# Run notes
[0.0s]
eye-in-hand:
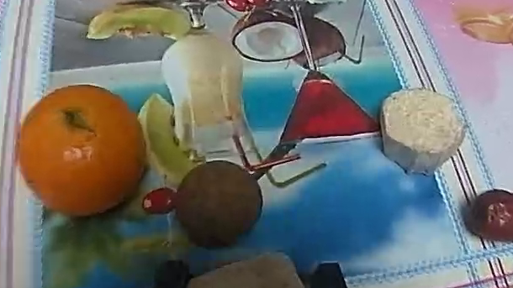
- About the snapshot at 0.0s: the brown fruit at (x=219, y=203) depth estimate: 12.8 cm
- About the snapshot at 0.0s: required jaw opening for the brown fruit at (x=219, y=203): 2.3 cm
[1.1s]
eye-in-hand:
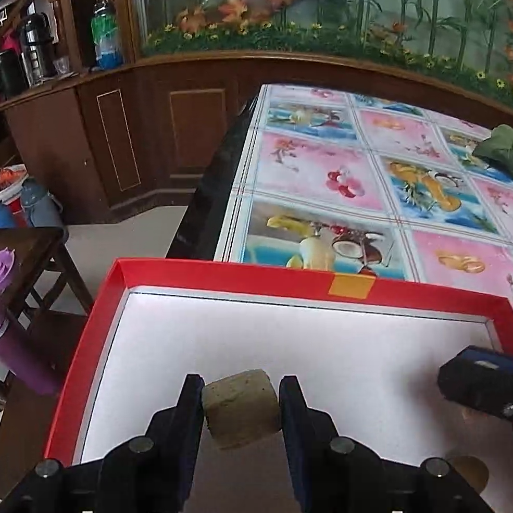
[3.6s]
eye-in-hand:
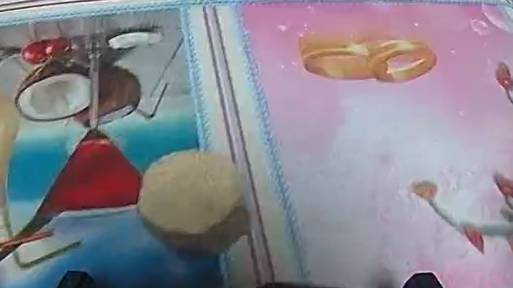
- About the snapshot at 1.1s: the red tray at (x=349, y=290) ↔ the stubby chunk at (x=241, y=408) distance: 10.4 cm
